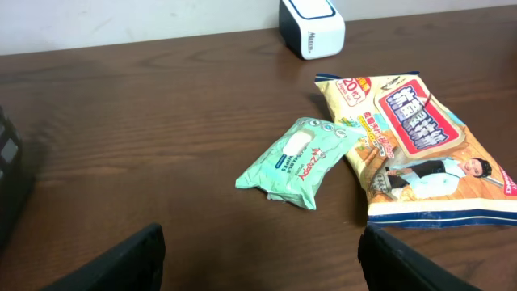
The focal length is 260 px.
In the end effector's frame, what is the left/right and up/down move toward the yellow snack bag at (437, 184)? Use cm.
The gripper should go 14.2 centimetres to the right and 4.7 centimetres down.

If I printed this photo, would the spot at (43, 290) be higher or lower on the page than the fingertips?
In the photo, the spot at (43, 290) appears lower than the fingertips.

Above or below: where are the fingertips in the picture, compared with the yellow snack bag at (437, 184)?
In the picture, the fingertips are below the yellow snack bag at (437, 184).

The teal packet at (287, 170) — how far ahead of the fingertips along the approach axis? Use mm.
About 140 millimetres.

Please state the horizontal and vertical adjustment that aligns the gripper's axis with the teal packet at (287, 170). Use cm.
In the gripper frame, pointing the fingers straight at the teal packet at (287, 170) calls for a shift of 2.6 centimetres to the right and 5.7 centimetres down.

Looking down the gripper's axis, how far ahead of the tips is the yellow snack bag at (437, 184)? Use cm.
Roughly 10.3 centimetres ahead of the tips.

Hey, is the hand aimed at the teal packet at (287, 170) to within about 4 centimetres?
No

